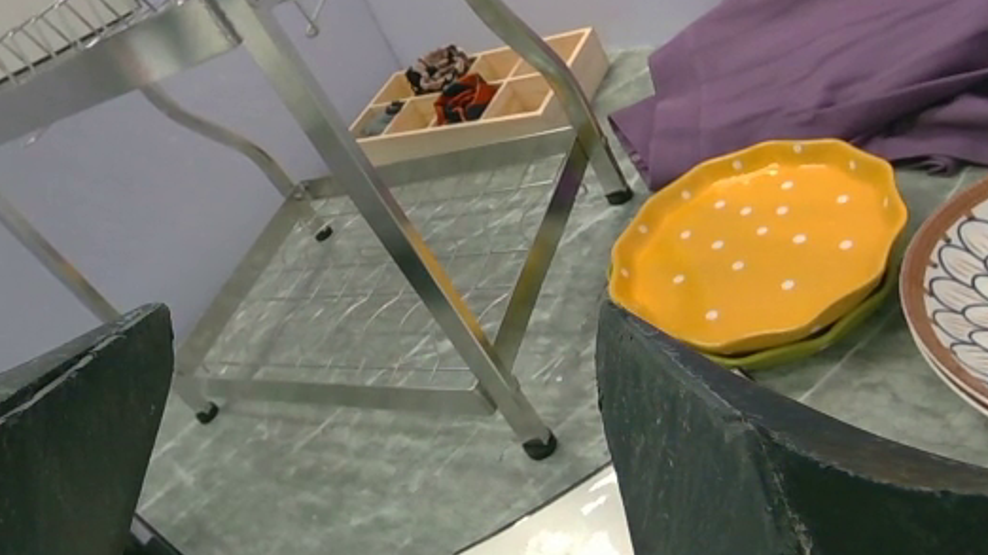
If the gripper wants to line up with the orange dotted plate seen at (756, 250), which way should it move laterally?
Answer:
right
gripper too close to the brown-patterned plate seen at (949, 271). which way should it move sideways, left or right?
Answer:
left
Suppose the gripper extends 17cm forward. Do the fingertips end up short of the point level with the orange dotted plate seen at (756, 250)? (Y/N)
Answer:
Y
